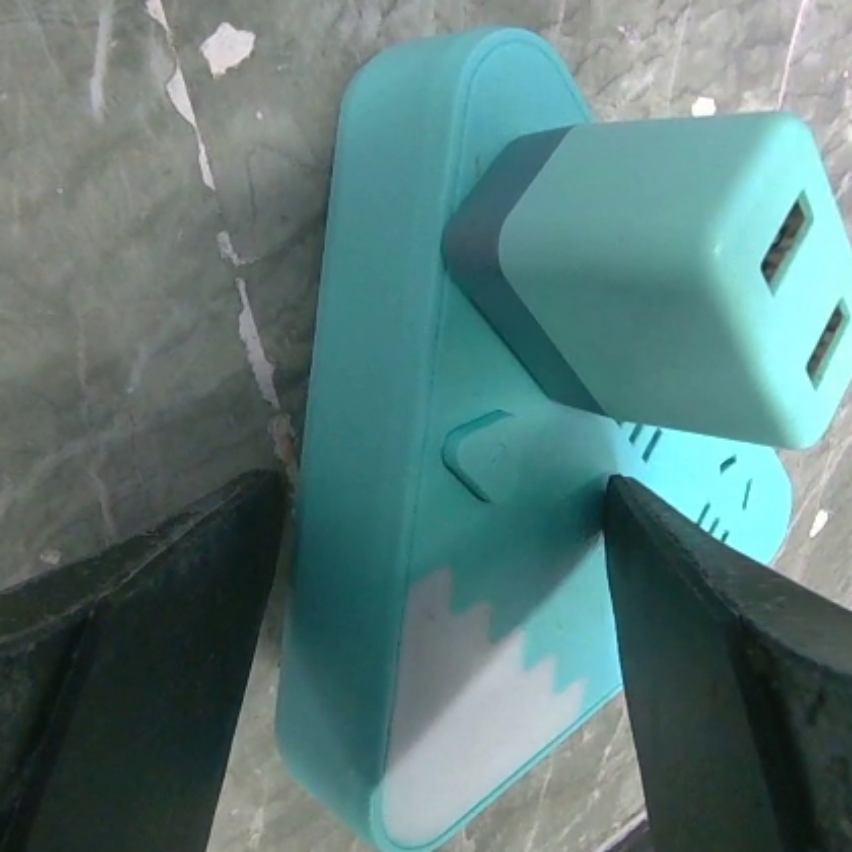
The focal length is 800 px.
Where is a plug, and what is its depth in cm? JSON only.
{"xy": [662, 268], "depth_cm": 8.7}
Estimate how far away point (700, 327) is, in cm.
9.0
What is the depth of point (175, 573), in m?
0.098
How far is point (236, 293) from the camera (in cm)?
13.8
